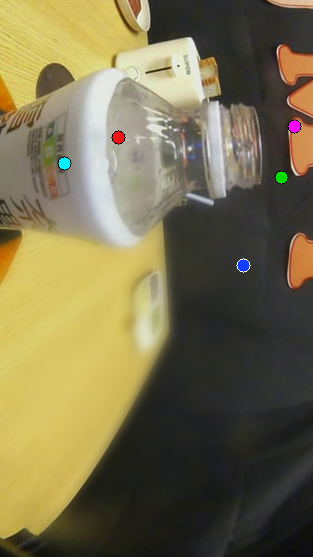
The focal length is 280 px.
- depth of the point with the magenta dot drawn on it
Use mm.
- Its depth is about 546 mm.
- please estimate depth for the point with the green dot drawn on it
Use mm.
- 602 mm.
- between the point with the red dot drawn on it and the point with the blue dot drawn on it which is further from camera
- The point with the blue dot drawn on it is deeper.
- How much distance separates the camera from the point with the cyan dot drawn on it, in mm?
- Somewhere near 69 mm.
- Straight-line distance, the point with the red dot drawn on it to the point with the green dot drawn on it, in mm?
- My estimate is 675 mm.
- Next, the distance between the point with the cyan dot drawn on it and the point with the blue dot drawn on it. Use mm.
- About 698 mm apart.
